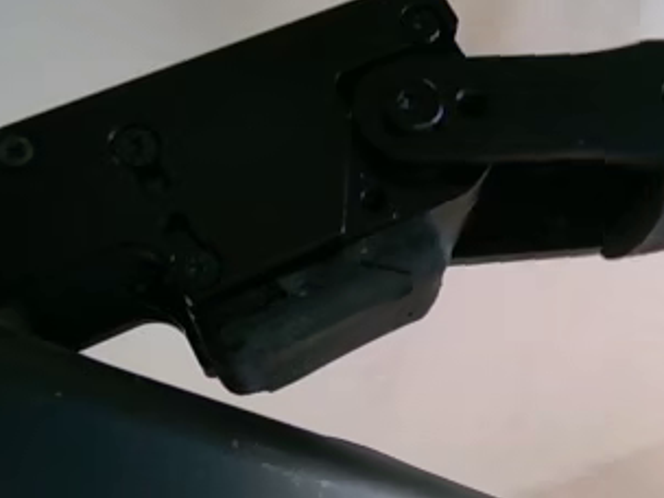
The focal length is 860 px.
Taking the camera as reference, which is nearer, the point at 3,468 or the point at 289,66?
the point at 3,468

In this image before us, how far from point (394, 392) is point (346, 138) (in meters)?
0.455

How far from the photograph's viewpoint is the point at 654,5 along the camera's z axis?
401 millimetres

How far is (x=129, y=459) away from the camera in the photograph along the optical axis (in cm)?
6.1

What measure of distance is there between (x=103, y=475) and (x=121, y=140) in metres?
0.034

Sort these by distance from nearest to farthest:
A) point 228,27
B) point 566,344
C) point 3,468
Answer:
point 3,468
point 228,27
point 566,344

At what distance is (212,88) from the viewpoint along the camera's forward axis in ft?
0.281

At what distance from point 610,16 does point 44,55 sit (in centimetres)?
24.4

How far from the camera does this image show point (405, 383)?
52.8cm

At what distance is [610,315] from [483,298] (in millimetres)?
131

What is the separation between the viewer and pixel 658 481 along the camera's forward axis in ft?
2.608

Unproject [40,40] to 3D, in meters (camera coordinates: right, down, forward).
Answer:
(-0.092, -0.067, 0.301)

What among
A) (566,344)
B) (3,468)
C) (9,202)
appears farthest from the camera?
(566,344)

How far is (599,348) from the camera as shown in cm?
60.7

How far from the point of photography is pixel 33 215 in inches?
3.13

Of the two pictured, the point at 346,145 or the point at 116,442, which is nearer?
the point at 116,442

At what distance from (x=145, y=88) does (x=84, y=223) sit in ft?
0.046

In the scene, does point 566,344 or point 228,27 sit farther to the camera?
point 566,344

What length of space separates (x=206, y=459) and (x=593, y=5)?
1.208 feet

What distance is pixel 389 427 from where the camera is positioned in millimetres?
553

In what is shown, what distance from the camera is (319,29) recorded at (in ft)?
0.293

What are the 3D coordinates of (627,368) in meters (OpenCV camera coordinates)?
(0.234, 0.094, 0.652)

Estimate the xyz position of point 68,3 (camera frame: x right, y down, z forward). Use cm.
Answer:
(-8.2, -7.8, 29.7)
